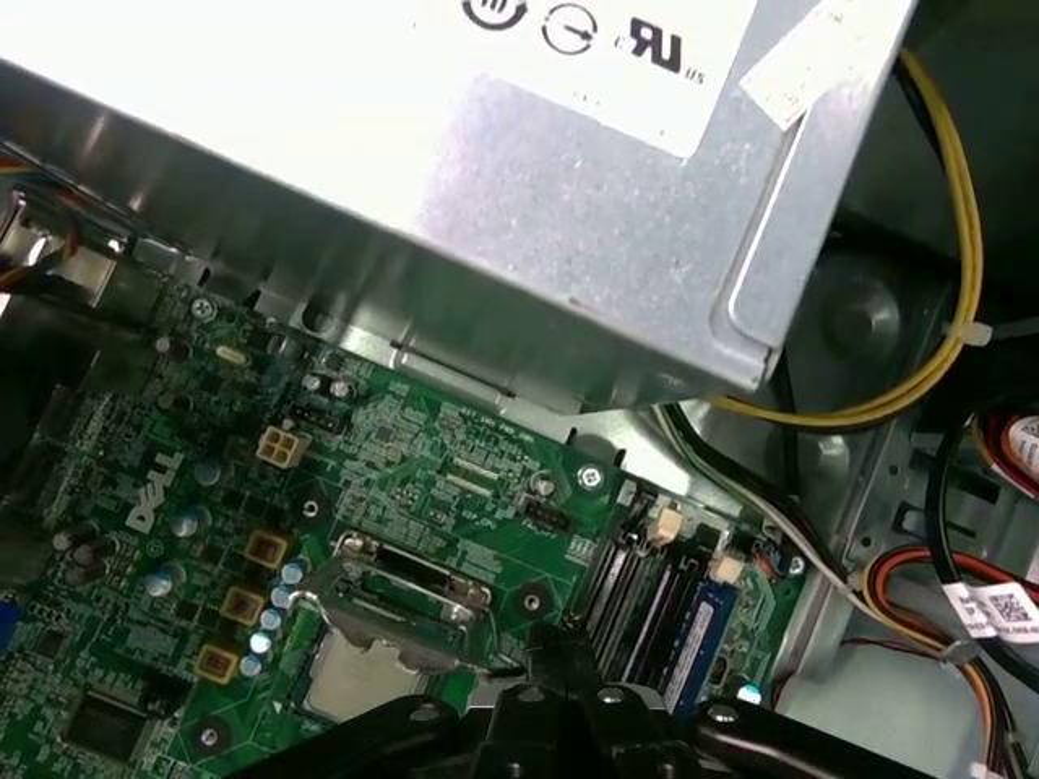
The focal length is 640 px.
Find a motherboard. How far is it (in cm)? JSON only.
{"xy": [289, 539], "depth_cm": 19.5}
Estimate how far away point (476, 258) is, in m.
0.065
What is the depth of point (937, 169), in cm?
17.4
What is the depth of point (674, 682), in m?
0.187
